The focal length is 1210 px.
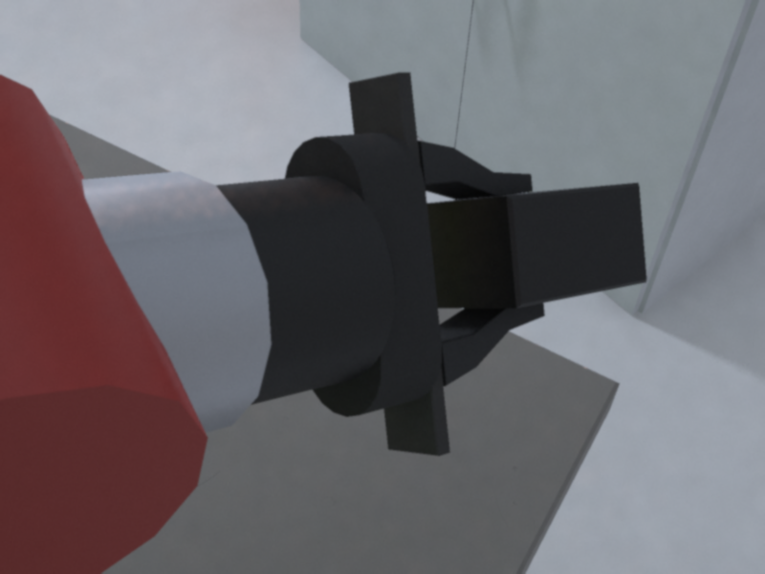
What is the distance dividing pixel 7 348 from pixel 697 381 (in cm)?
149.7

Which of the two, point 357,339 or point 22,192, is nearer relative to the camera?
point 22,192

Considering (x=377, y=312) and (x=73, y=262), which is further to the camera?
(x=377, y=312)

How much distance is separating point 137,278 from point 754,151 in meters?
1.41

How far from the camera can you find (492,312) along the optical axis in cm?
40.6

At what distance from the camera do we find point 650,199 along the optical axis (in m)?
1.52

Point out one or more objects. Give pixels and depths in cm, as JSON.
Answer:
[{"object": "block", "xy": [536, 246], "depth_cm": 39.4}]

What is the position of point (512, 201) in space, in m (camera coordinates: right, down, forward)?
(0.041, -0.027, 0.386)

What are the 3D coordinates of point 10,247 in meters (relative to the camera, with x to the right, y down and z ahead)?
(-0.078, -0.008, 0.253)

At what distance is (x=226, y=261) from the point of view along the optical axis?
0.30 m

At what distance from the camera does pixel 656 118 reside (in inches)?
56.43

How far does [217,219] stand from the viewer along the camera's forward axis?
30.6 cm

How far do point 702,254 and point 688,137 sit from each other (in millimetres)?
352

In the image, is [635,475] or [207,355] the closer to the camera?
[207,355]

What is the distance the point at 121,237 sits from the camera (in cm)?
28.5

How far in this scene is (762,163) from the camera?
163.2cm

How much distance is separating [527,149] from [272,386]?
1.38 m

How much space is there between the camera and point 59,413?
0.782 ft
